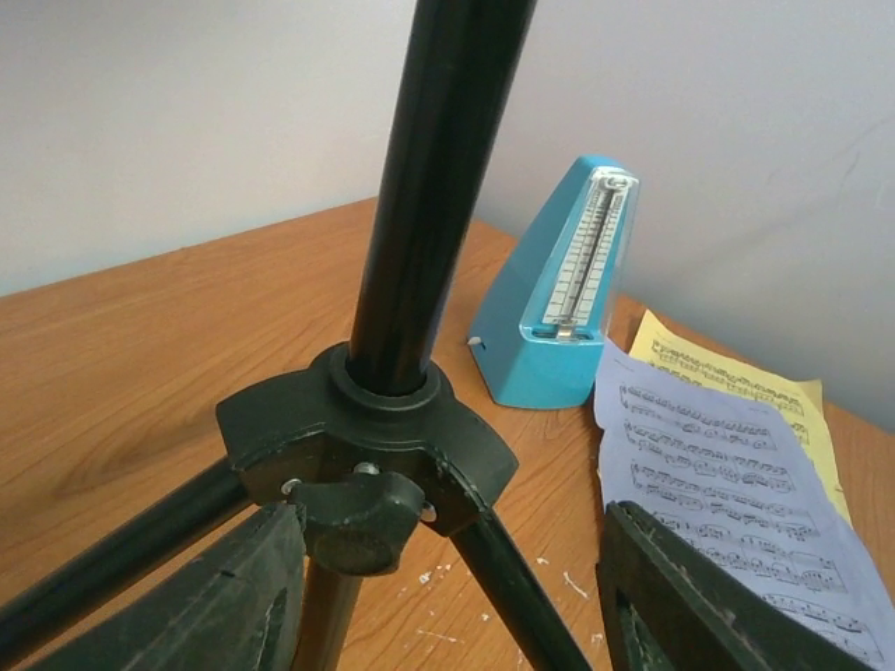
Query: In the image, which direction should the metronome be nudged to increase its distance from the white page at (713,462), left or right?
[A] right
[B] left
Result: [B]
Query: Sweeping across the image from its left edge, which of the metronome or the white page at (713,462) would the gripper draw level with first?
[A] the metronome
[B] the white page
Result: [A]
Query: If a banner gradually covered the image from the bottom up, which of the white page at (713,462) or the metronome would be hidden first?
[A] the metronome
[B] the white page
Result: [B]
